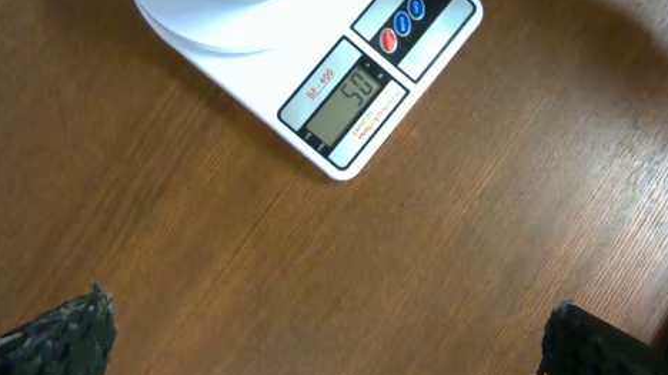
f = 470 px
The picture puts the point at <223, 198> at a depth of 0.302 m.
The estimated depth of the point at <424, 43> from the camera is 0.294 m.
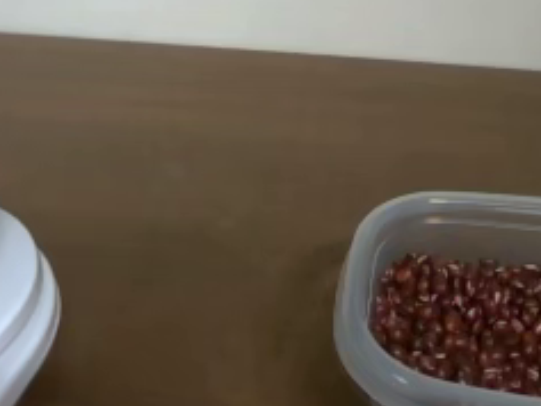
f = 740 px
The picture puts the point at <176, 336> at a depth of 0.353 m.
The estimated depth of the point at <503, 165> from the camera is 0.468 m.
